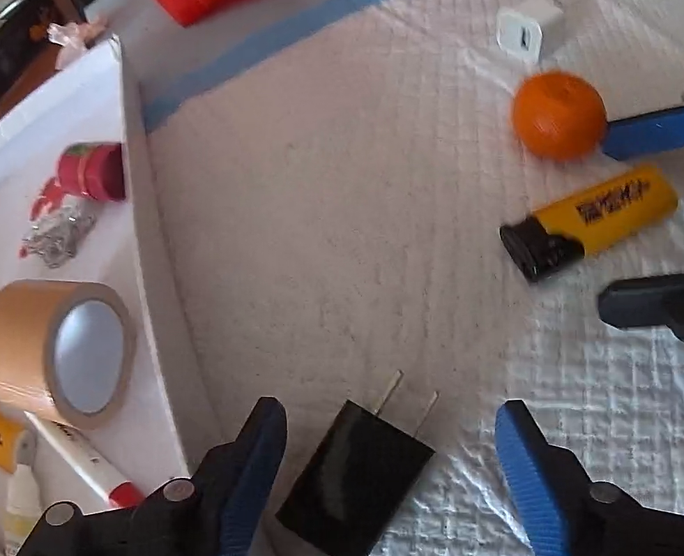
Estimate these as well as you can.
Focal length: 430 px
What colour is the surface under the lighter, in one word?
White
the depth at the spot at pixel (278, 24)?
24.0 centimetres
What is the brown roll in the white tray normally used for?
Sealing boxes and packages
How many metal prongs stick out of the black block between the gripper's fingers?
Two metal prongs stick out of it.
